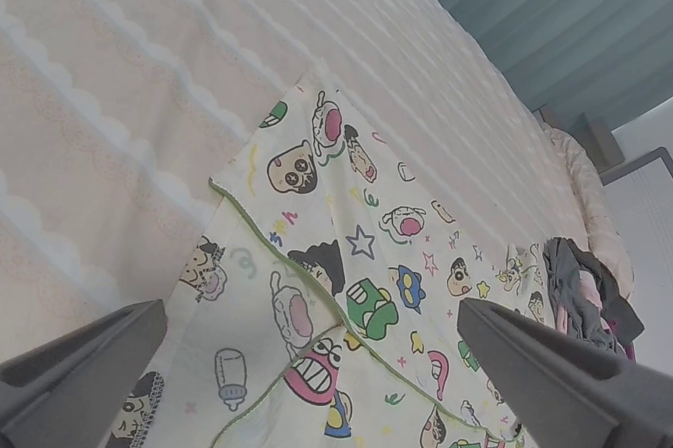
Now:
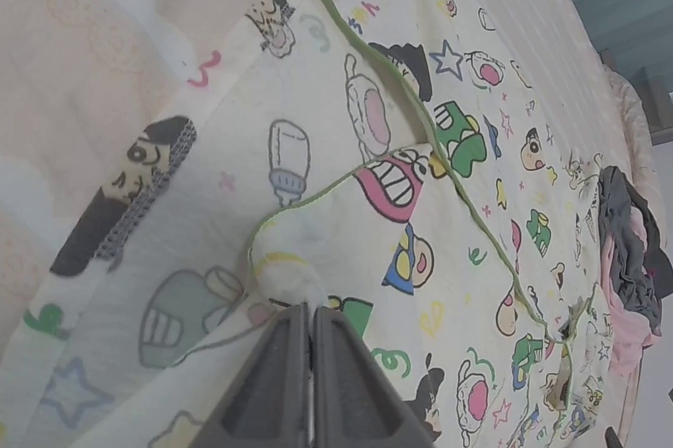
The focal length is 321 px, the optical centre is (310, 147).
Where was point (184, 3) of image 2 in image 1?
[139, 279]
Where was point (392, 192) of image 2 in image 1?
[313, 383]
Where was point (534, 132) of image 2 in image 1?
[458, 261]
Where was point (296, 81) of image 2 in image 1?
[232, 319]
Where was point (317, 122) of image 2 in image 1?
[252, 345]
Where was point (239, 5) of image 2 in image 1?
[178, 266]
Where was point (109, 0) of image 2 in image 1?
[84, 290]
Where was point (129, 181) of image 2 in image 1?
[128, 425]
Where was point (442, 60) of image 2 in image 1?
[356, 243]
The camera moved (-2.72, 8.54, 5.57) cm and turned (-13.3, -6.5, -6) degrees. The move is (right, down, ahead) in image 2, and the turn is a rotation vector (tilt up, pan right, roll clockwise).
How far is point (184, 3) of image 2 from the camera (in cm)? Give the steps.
Same point in image 1: (139, 279)
Lens distortion: too large to triangulate
Depth by eye ≈ 12.3 cm
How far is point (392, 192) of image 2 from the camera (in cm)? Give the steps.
Same point in image 1: (313, 383)
Lens distortion: too large to triangulate
Depth by eye ≈ 14.8 cm
